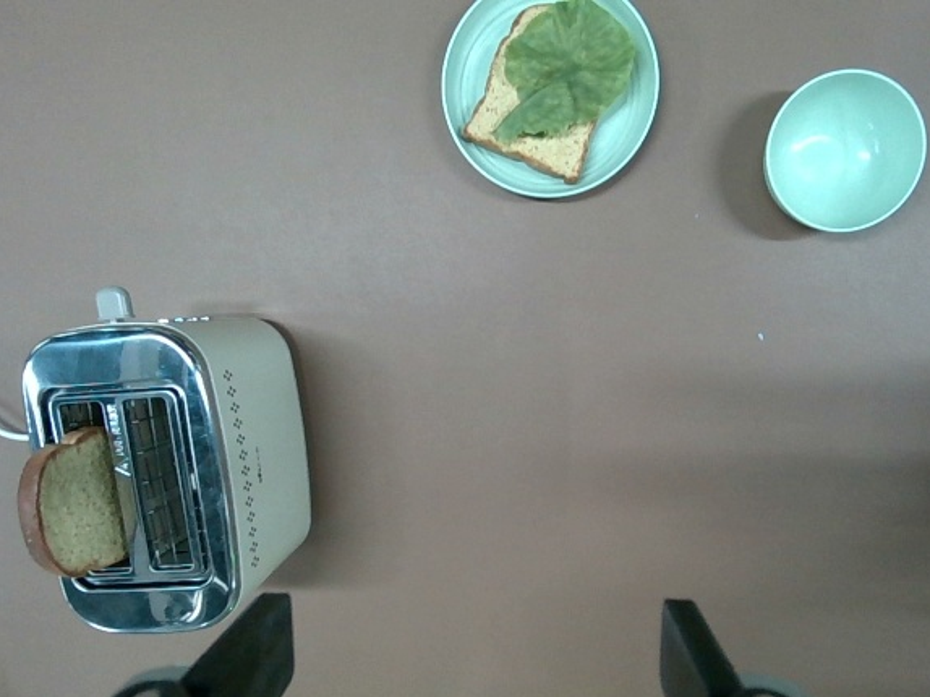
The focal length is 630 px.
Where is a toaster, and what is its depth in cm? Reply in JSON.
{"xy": [193, 396], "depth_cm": 47.5}
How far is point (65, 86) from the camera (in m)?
0.61
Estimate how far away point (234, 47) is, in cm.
60.2
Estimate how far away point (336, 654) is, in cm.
69.3
